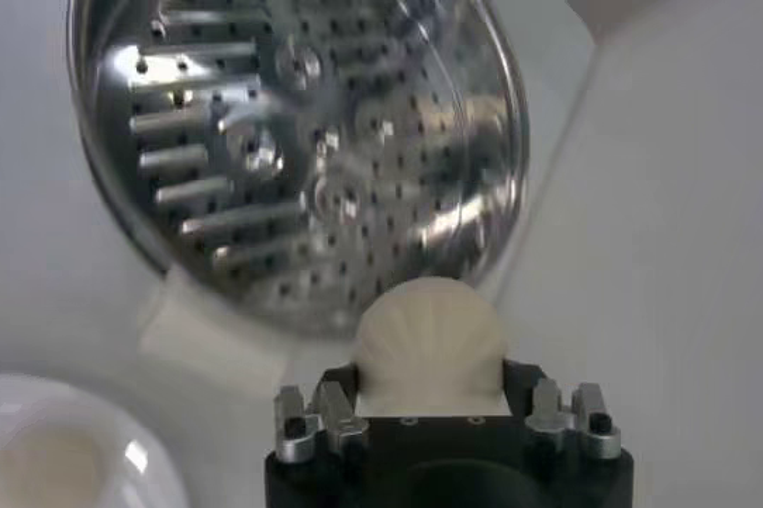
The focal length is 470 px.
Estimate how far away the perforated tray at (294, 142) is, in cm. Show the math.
Real size ~ 29.2 cm
Edges: (90, 168), (527, 168)
Apparent size = 527 - 90 = 437 px
Distance = focal length * real size / apparent size = 470 * 29.2 / 437 = 31.4 cm
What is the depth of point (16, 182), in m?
0.370
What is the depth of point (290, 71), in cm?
34.2
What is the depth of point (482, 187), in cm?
38.0
